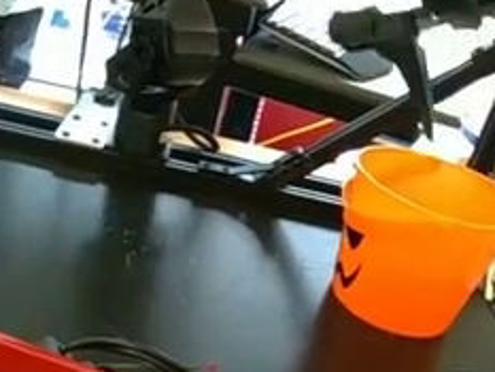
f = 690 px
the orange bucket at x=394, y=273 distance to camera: 54.2cm
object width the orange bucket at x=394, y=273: 12.4cm
